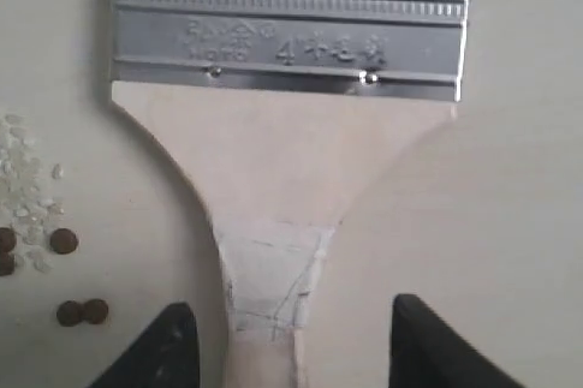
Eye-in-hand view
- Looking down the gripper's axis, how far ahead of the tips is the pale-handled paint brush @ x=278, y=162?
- 50 mm
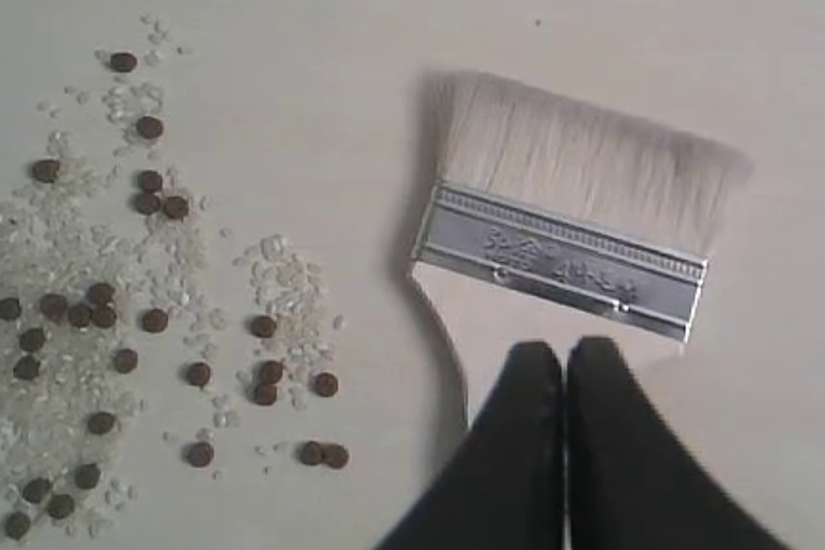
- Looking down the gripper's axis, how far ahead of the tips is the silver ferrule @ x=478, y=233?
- 180 mm
